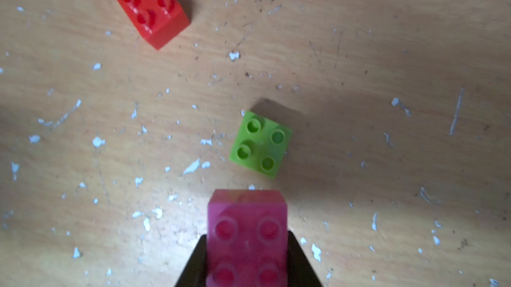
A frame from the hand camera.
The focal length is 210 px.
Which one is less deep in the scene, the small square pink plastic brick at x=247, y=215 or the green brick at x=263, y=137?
the small square pink plastic brick
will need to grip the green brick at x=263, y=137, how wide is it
31 mm
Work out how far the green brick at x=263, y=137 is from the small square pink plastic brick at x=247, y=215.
58 mm
